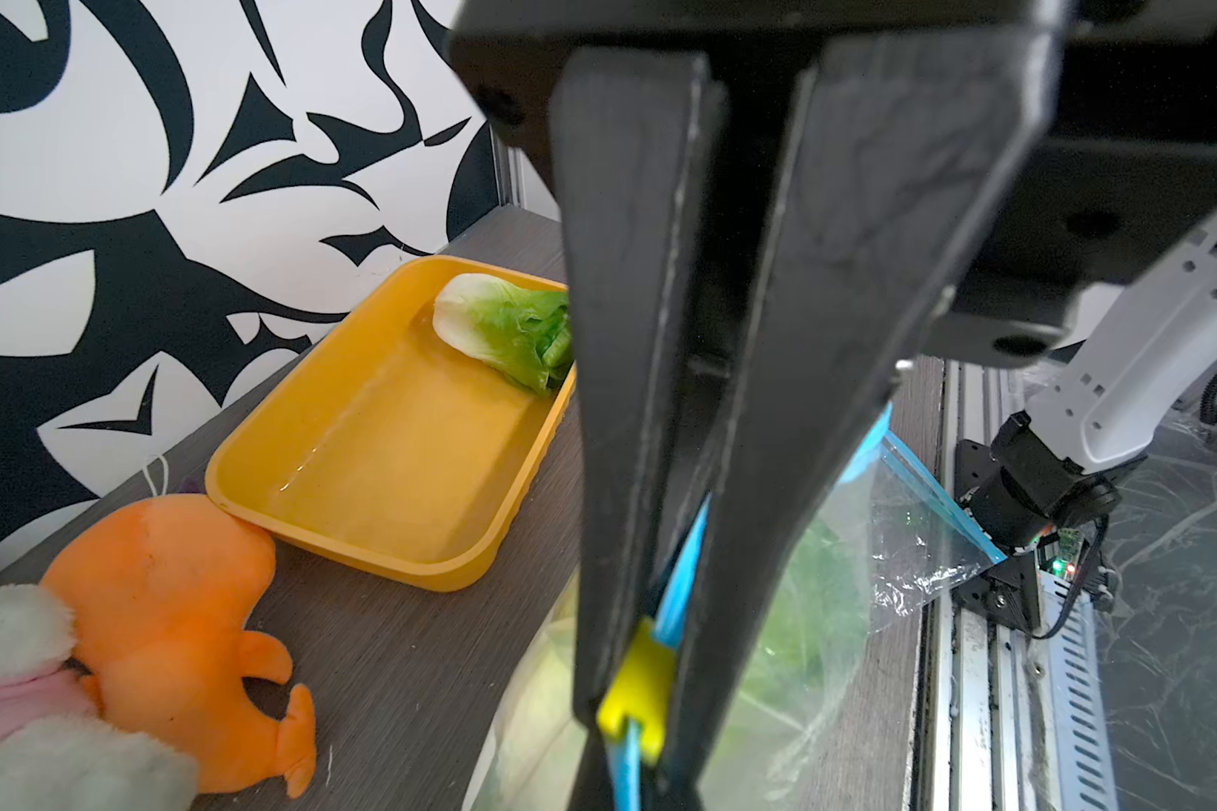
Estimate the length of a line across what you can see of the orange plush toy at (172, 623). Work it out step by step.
True span ≈ 18.2 cm
Edge pixels: (142, 501), (214, 792)
Apparent span = √((214 - 142)² + (792 - 501)²) = 300 px
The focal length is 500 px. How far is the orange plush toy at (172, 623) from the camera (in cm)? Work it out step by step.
Distance = focal length · true span / apparent span = 500 · 18.2 / 300 = 30.3 cm
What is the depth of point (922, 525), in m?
0.48
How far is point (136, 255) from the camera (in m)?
0.43
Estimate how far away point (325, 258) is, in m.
0.59
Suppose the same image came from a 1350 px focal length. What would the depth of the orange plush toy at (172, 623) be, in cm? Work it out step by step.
Distance = focal length · true span / apparent span = 1350 · 18.2 / 300 = 81.9 cm
